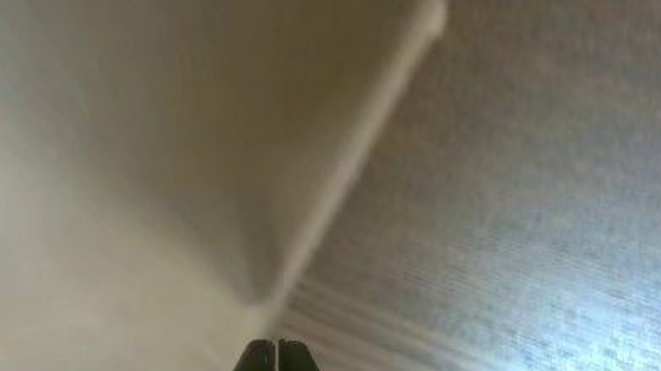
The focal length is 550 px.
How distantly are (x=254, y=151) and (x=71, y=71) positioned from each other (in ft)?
0.268

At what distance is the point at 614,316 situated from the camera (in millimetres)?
205

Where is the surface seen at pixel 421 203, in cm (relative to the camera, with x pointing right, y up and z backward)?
(3.3, -0.7, -20.3)

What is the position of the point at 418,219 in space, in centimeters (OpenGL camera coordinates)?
(3.2, -1.2, -20.6)

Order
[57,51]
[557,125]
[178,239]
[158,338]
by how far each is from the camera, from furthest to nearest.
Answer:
1. [158,338]
2. [178,239]
3. [57,51]
4. [557,125]

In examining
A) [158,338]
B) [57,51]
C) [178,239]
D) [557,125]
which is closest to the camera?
[557,125]

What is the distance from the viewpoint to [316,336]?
237 millimetres

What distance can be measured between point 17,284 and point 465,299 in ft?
0.700

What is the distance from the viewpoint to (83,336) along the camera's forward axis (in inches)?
10.45

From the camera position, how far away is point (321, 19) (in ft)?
0.598

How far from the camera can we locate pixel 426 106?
0.619 feet

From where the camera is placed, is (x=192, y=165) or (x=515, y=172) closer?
(x=515, y=172)

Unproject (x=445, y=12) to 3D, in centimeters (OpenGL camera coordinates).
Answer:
(3.6, 5.5, -17.6)

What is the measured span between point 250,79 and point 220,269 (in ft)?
0.278

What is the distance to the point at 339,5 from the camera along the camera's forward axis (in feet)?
0.588

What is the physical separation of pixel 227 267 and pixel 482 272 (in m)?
0.102

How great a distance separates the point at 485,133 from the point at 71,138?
0.540ft

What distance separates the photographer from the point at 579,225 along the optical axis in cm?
19.4

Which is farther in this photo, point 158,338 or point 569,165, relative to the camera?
point 158,338

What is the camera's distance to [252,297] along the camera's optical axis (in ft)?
0.769

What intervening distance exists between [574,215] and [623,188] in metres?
0.017

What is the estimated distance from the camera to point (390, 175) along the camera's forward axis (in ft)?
0.660

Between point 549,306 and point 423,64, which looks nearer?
point 423,64
